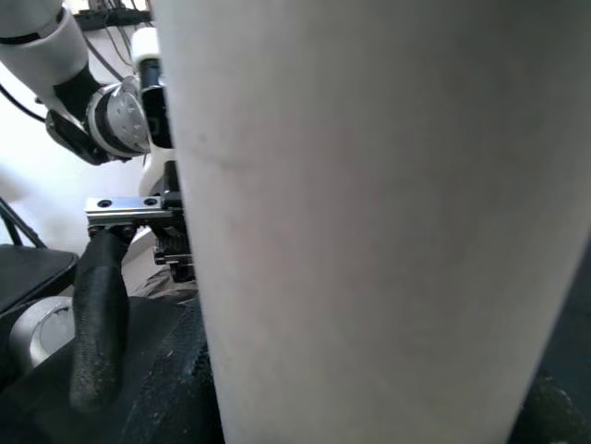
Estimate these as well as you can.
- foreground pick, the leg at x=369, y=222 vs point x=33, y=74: the leg at x=369, y=222
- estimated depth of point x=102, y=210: 18.1 centimetres
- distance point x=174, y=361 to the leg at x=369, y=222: 4.3 centimetres
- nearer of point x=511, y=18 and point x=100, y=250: point x=511, y=18
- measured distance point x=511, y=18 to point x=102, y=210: 18.4 centimetres
